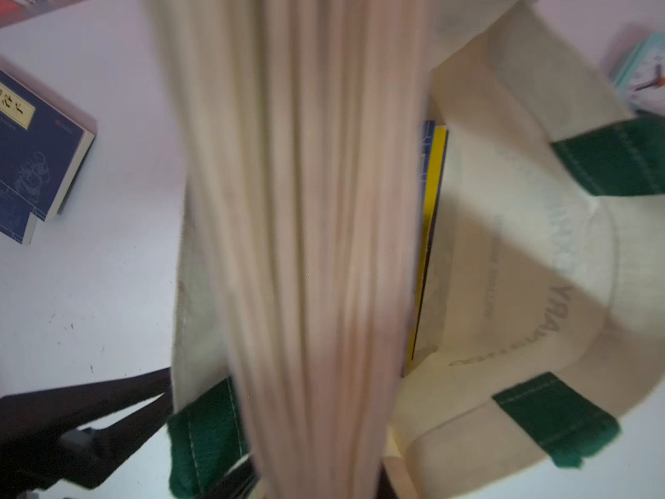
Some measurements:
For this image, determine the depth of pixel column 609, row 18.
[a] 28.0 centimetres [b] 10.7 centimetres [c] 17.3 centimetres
a
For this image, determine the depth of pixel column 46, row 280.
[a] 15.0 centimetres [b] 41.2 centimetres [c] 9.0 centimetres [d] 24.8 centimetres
b
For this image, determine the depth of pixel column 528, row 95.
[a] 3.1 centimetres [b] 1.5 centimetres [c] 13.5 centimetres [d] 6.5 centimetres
c
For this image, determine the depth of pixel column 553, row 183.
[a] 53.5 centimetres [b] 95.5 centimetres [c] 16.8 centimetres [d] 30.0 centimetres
c
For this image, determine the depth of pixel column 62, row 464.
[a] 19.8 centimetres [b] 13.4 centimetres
b
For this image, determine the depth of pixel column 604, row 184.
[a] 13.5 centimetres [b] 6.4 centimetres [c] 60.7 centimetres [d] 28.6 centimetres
a
